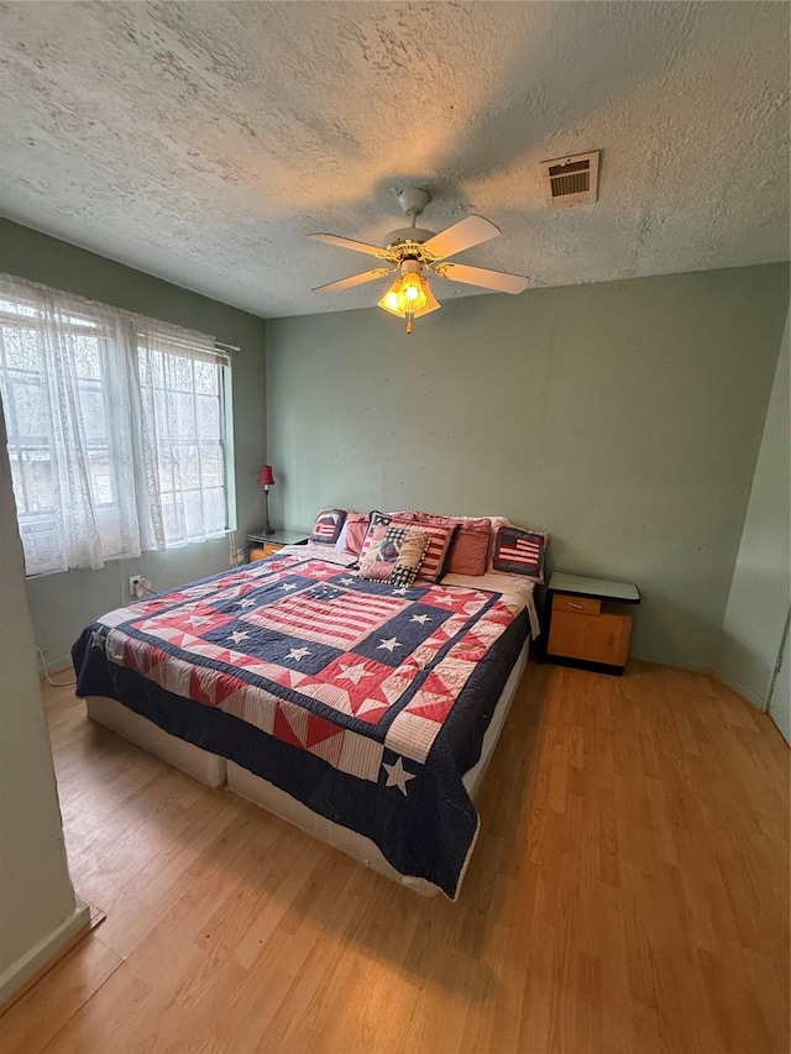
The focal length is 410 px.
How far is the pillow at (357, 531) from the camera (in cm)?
324.0
